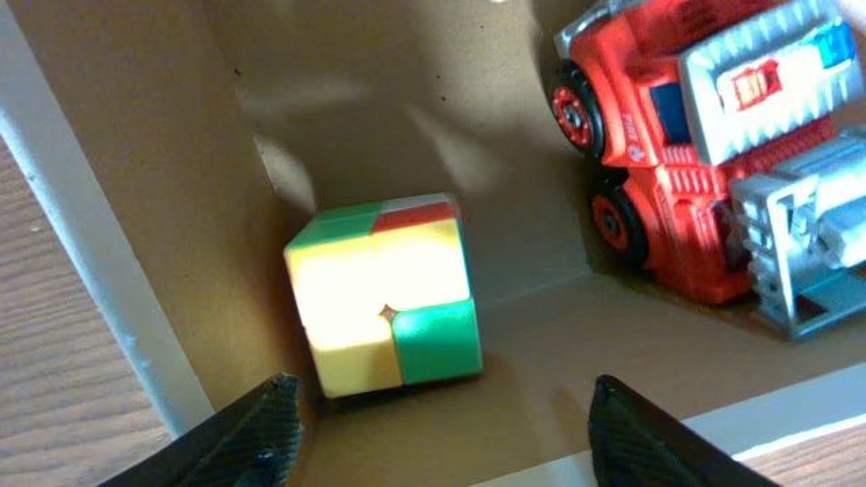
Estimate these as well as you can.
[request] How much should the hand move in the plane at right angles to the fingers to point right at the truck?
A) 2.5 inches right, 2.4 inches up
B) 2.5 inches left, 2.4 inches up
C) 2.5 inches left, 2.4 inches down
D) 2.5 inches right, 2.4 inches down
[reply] A
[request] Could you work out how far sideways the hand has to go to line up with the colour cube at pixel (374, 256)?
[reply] 0.7 inches left
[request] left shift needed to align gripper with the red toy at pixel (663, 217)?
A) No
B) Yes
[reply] A
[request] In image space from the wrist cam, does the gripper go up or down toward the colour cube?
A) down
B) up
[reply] B
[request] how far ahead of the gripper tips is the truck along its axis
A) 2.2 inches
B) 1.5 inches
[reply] B
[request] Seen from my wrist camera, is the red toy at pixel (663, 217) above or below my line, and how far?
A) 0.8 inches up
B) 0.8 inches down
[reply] A
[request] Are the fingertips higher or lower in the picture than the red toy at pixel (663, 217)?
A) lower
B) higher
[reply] A
